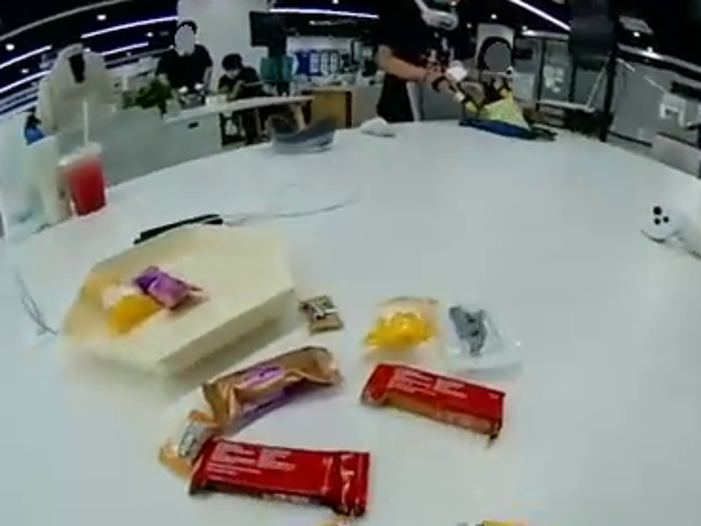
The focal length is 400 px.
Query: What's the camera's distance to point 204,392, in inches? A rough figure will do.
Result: 9 inches.
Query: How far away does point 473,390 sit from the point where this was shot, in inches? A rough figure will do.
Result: 9 inches.
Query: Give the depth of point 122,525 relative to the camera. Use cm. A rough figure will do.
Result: 15 centimeters.
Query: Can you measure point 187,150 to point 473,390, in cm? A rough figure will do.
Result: 275 centimeters.
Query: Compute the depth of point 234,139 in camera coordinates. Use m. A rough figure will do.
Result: 3.88 meters.
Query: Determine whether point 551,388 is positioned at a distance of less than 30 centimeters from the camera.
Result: Yes.
